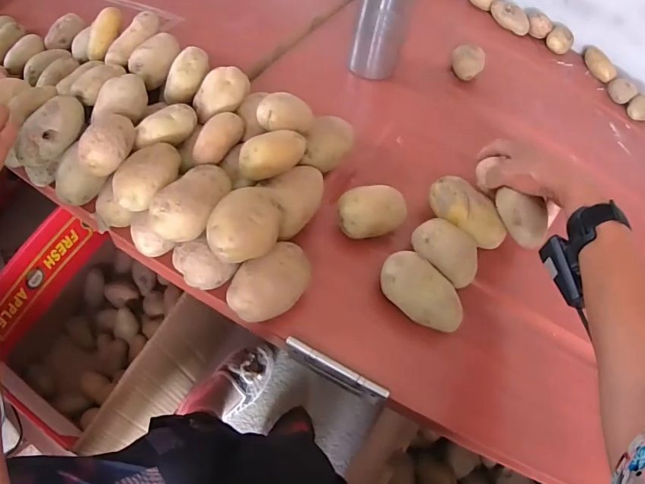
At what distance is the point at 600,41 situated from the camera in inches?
28.99

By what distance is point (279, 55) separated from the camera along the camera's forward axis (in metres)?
0.65

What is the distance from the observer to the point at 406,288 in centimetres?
43.0

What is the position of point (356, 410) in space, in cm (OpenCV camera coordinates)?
(5.7, 29.6, 78.8)

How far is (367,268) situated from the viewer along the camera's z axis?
482mm

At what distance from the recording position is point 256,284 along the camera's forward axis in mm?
400

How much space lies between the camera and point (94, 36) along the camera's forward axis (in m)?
0.52

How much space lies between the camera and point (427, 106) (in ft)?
2.06

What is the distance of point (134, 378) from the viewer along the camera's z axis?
0.55m

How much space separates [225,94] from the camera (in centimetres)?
47.4

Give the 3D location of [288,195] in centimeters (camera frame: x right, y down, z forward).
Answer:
(-3.2, -4.4, 44.2)
